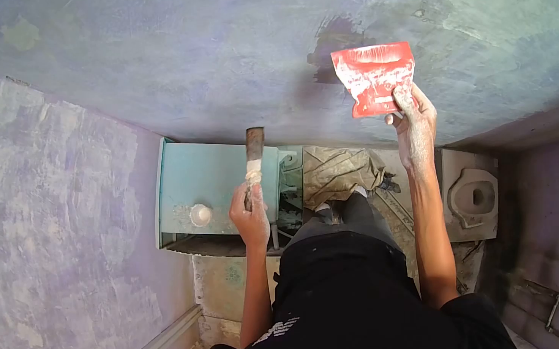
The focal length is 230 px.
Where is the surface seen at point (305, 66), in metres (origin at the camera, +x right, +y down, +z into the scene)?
(0.063, -0.266, 0.528)

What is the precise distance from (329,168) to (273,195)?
1.865 ft

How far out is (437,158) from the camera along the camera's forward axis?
1288mm

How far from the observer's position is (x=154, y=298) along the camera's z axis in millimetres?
1042

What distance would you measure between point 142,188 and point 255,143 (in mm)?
942

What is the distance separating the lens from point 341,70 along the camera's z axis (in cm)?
31.7

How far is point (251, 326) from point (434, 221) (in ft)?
1.30

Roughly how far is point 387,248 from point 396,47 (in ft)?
1.36

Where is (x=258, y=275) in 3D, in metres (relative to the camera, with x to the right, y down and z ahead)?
(-0.042, 0.198, 0.425)

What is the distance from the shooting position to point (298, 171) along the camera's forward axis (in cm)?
147.4

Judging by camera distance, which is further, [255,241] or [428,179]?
[255,241]

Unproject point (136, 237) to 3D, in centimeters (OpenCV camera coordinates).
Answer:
(-71.8, 30.7, 98.2)

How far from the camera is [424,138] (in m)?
0.27

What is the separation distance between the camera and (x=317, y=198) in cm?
142.2

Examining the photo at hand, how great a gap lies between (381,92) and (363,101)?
3.1 cm

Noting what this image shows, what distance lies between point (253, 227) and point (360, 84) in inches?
11.96

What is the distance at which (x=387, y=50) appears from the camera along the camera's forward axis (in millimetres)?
288

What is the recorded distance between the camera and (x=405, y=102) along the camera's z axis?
28.5 centimetres

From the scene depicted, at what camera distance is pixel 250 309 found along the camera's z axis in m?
0.41
